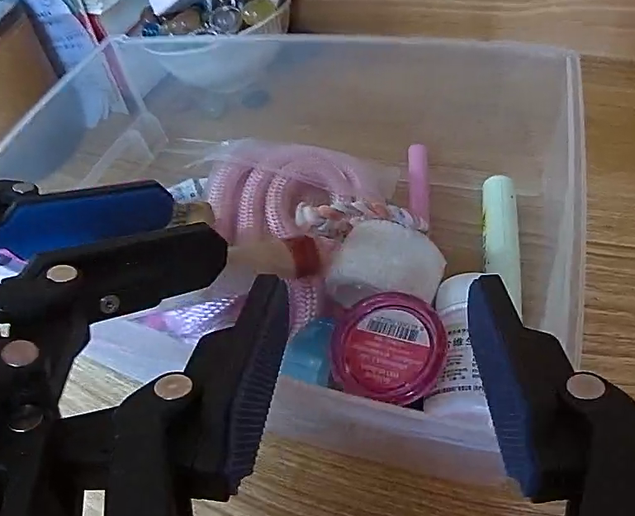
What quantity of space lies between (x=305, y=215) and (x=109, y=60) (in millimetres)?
169

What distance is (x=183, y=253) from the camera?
130 millimetres

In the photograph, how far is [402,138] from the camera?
9.89 inches

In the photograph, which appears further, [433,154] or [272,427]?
[433,154]

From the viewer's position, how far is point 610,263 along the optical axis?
0.657 ft

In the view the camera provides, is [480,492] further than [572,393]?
Yes

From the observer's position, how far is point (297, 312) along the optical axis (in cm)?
17.7

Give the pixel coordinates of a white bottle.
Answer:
(459,319)

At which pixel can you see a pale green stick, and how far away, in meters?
(502, 229), 0.206 meters

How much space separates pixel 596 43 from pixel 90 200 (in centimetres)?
31.1

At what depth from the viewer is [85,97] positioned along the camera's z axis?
260 mm

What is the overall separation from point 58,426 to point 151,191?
9.5cm

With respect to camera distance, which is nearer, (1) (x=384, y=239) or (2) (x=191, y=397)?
(2) (x=191, y=397)

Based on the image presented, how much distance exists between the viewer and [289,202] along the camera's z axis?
0.213 metres

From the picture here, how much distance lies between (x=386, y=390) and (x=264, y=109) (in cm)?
18.1

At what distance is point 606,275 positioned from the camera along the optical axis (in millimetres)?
198

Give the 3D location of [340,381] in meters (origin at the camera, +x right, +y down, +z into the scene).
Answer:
(0.006, 0.038, 0.154)

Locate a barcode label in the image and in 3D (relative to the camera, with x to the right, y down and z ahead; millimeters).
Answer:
(389, 348), at (21, 27, 150)

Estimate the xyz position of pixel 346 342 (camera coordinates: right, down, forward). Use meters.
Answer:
(0.009, 0.026, 0.157)

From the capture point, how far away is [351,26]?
13.49 inches
